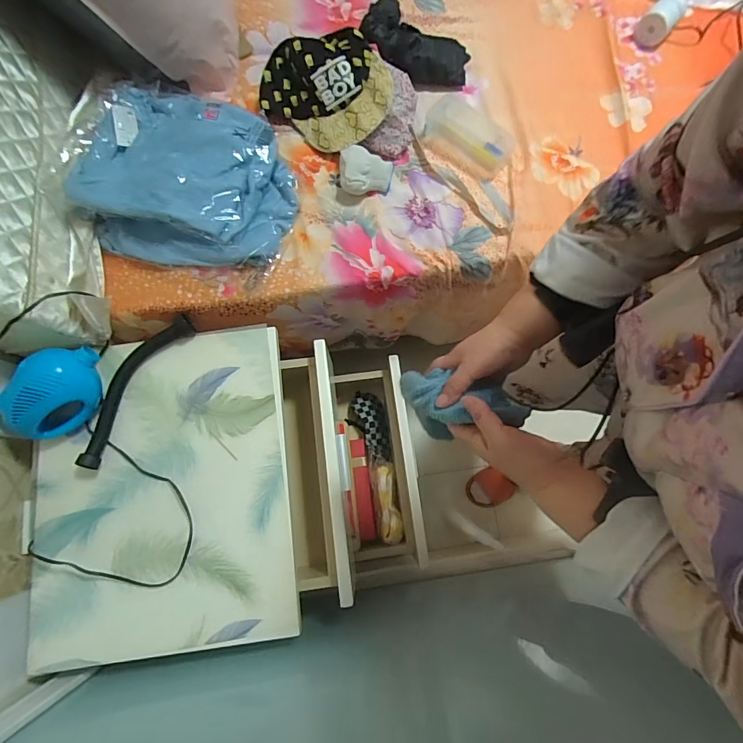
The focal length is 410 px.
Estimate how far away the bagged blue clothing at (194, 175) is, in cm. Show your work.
Endpoints: (64, 183), (296, 183)
Actual size ≈ 41.2 cm
Apparent size = 296 - 64 = 232 px
Depth = focal length · actual size / apparent size = 410 · 41.2 / 232 = 72.8 cm
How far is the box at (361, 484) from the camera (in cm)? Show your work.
Endpoints: (357, 438), (368, 542)
Actual size ≈ 24.3 cm
Apparent size = √((368 - 357)² + (542 - 438)²) = 105 px
Depth = focal length · actual size / apparent size = 410 · 24.3 / 105 = 94.9 cm
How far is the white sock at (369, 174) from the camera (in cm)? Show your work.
Endpoints: (339, 170), (393, 170)
Actual size ≈ 9.9 cm
Apparent size = 393 - 339 = 54 px
Depth = focal length · actual size / apparent size = 410 · 9.9 / 54 = 75.2 cm
